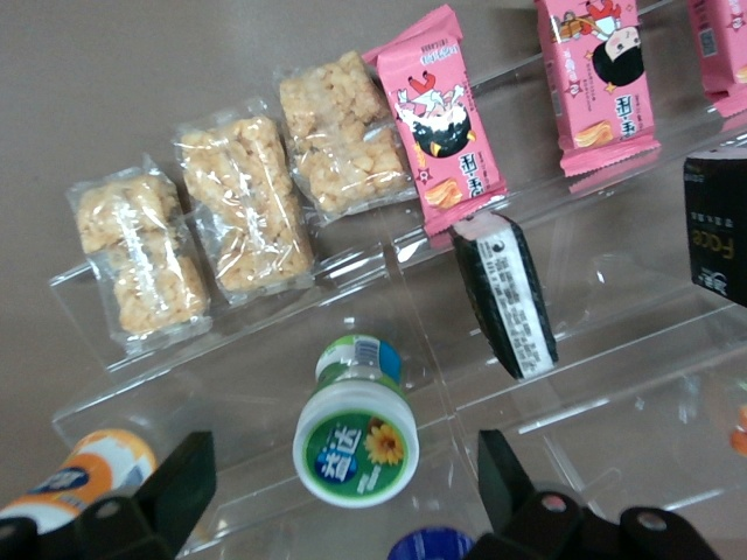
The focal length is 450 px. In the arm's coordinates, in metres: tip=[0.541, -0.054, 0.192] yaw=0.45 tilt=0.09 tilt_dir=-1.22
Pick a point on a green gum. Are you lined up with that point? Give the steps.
Green gum: pixel (356, 434)
Spot straight below the gripper: (357, 379)
Offset right in the image: about -0.001 m
Offset up in the image: about -0.020 m
Image right, in the arm's axes = (cos(yaw), sin(yaw)) = (cos(0.45), sin(0.45)) = (0.900, 0.435)
Image up, in the arm's axes = (-sin(yaw), cos(yaw)) = (-0.435, 0.900)
Move = offset right * image right + offset up * image up = -0.001 * (0.900, 0.435) + (-0.020) * (-0.435, 0.900) = (0.008, -0.018) m
Target = tip + move = (0.541, -0.054) + (0.008, -0.018) = (0.549, -0.072) m
Distance to move = sqrt(0.008^2 + (-0.018)^2) = 0.01970 m
Lined up (within 0.02 m)? 0.01970 < 0.02, so yes
